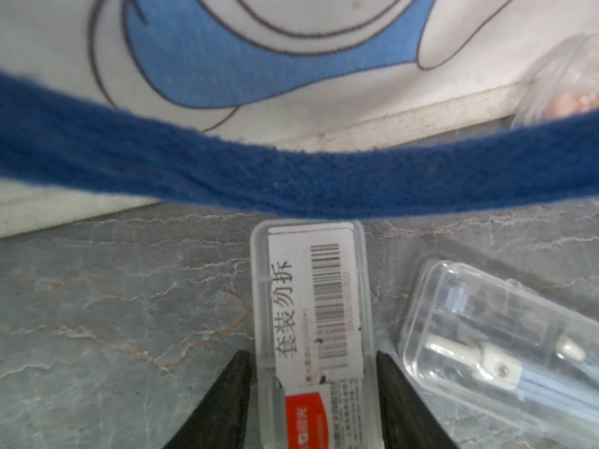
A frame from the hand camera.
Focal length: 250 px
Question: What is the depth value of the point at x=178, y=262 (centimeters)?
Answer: About 9.8 centimeters

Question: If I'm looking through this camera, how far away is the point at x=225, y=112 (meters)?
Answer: About 0.083 meters

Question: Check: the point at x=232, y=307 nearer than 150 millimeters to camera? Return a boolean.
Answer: True

